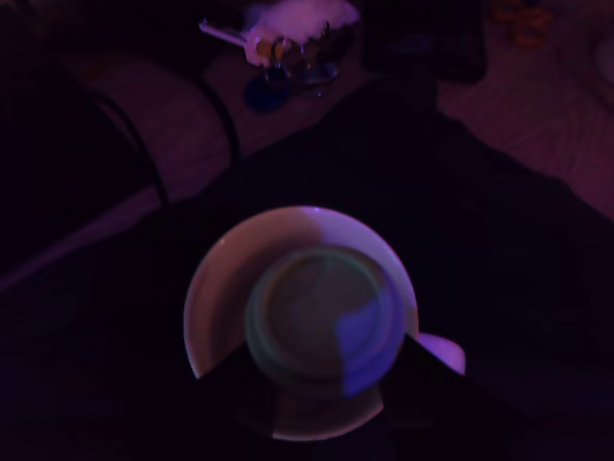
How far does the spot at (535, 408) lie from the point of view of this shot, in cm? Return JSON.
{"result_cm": 21.6}

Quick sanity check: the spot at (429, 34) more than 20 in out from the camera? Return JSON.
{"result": false}

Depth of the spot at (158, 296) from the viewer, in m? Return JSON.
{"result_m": 0.205}

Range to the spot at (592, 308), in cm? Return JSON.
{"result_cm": 24.2}

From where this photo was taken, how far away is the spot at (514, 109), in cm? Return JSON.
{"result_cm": 31.3}

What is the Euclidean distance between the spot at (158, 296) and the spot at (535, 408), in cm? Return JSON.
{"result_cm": 19.3}

